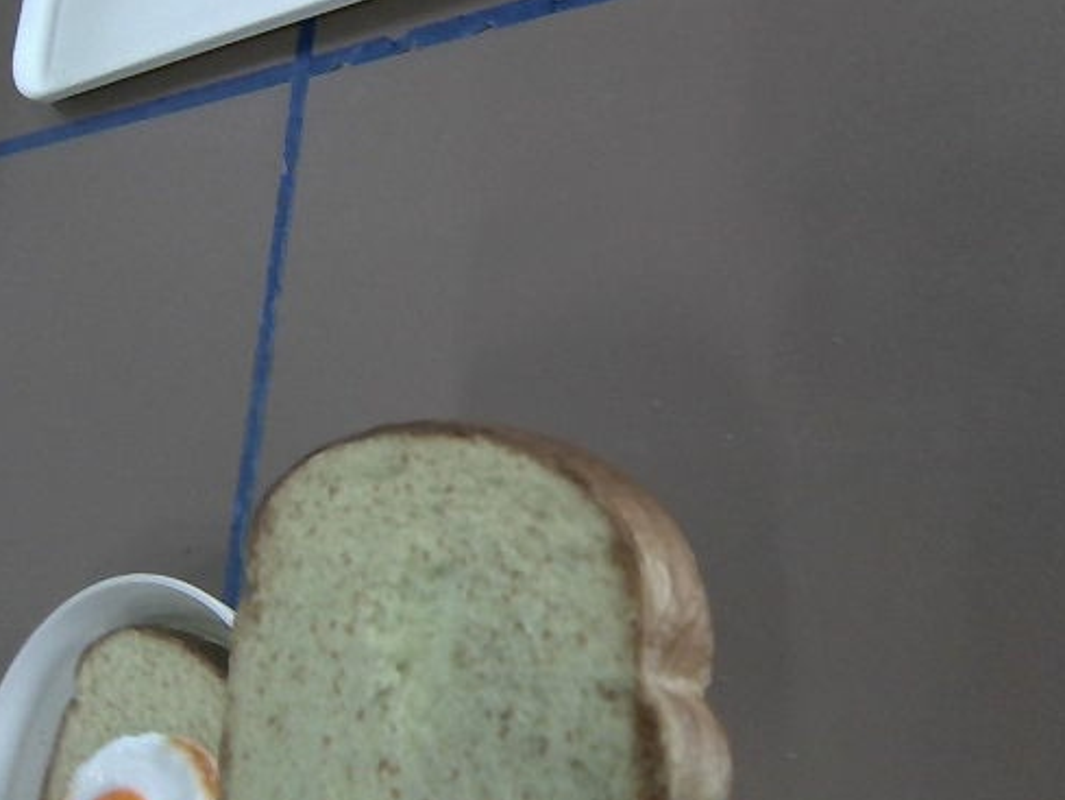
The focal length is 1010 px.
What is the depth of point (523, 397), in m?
0.341
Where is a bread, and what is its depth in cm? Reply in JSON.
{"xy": [473, 637], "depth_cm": 15.2}
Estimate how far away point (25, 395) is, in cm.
49.8
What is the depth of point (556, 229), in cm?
34.8
